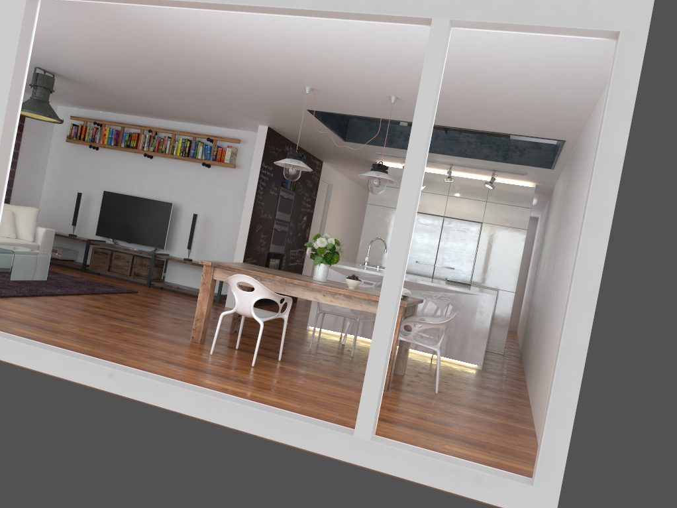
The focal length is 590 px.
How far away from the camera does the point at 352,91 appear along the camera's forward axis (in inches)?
213

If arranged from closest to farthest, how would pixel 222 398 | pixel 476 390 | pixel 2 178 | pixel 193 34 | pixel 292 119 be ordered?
1. pixel 222 398
2. pixel 2 178
3. pixel 193 34
4. pixel 476 390
5. pixel 292 119

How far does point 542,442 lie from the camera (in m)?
2.66

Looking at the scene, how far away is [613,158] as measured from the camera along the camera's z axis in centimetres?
272

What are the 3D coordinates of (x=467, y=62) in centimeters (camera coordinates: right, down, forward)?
(90, -134, 410)

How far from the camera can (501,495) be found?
9.14 ft

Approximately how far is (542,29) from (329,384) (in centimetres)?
296

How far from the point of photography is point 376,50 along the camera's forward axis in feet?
13.8

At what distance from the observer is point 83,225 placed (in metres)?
9.33

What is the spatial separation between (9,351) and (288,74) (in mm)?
3165

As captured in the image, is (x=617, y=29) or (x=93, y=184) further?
(x=93, y=184)

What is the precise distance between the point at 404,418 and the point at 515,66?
8.28 ft

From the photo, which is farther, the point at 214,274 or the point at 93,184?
the point at 93,184

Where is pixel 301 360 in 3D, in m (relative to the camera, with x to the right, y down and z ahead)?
(-0.34, 0.97, 5.35)

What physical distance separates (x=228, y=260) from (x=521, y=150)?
14.2ft

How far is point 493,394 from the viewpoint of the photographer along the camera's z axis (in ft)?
17.9

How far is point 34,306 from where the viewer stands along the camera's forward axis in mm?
5514

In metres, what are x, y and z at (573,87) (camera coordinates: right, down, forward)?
(1.69, -1.19, 4.22)

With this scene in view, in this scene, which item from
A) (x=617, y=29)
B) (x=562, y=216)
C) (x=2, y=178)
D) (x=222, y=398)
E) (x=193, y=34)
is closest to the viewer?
(x=617, y=29)

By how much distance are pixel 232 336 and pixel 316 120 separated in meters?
2.76

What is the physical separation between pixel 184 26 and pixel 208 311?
2.40 metres

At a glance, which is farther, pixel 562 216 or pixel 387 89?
pixel 562 216

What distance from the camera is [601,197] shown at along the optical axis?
272cm
